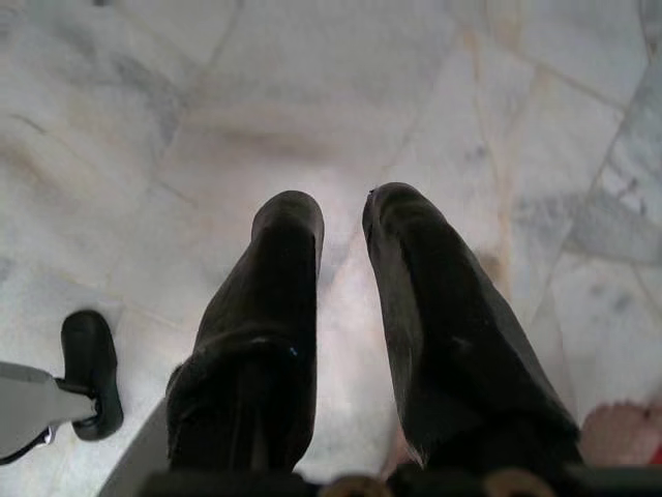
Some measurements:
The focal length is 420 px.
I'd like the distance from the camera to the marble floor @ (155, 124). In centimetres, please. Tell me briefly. The marble floor @ (155, 124) sits about 65.2 cm away.
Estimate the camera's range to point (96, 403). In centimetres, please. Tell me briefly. I'd say 60.5 cm.
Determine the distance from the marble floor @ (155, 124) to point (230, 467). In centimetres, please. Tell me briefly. ~67.7 cm
